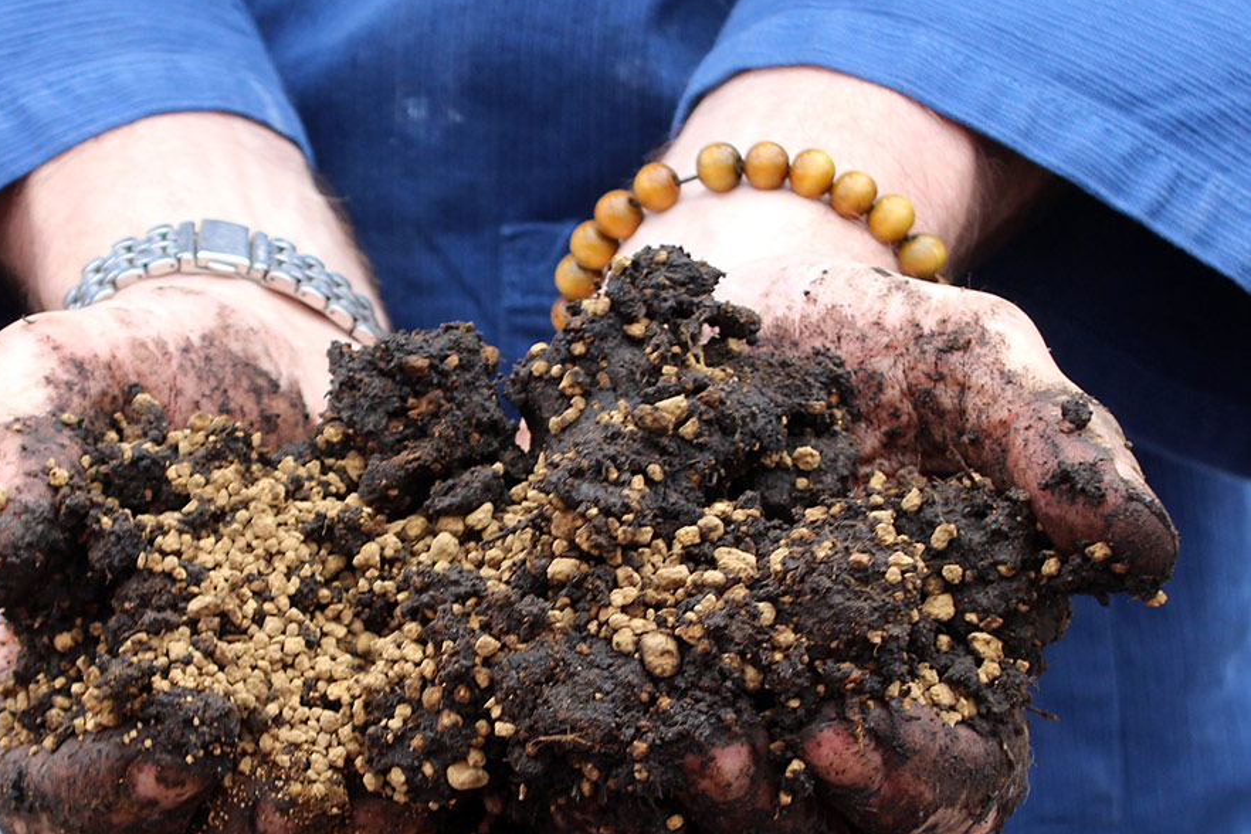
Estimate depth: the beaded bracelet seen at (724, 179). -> 373 mm.
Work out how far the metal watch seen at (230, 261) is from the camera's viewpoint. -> 382 mm.
